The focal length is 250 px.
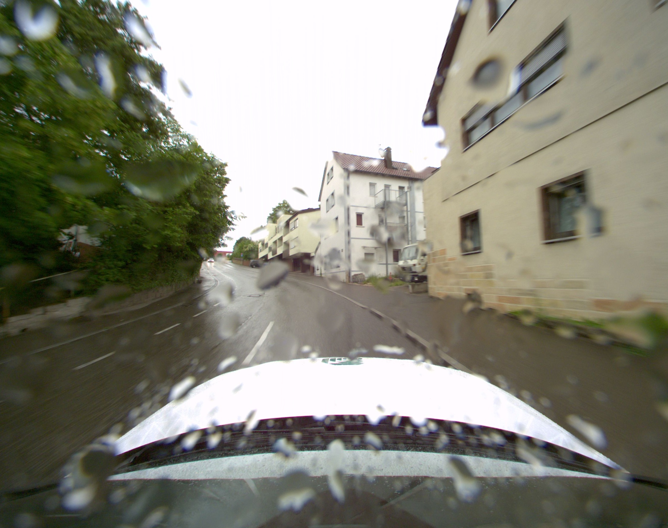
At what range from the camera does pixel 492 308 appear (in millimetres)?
6746

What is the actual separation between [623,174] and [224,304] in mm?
11609

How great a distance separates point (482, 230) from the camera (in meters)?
7.12

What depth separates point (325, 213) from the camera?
25149 mm

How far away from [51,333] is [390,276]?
15.5 meters

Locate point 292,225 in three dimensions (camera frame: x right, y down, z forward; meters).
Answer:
(-7.07, -5.56, 38.13)

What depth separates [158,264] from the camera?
474 inches

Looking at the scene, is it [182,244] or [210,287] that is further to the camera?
[210,287]

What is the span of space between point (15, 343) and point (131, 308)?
3500 mm

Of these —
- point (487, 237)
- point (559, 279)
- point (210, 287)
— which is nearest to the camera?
point (559, 279)

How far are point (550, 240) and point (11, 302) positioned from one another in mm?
13788

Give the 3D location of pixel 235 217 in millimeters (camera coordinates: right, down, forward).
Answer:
(-6389, -2727, 15552)

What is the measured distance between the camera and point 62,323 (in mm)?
6747

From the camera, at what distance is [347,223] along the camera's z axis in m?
19.6

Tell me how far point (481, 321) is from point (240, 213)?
14922mm

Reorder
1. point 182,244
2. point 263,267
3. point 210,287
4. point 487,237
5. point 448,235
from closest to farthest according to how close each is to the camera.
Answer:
point 487,237 → point 448,235 → point 182,244 → point 210,287 → point 263,267

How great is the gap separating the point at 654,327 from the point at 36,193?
36.5 feet

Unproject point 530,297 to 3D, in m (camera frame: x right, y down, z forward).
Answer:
(4.37, 0.79, 5.69)

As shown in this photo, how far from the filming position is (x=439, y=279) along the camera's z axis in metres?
9.17

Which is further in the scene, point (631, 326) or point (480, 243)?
point (480, 243)

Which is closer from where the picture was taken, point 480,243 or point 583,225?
point 583,225

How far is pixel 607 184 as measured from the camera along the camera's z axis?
14.2 ft

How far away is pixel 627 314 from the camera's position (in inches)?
160
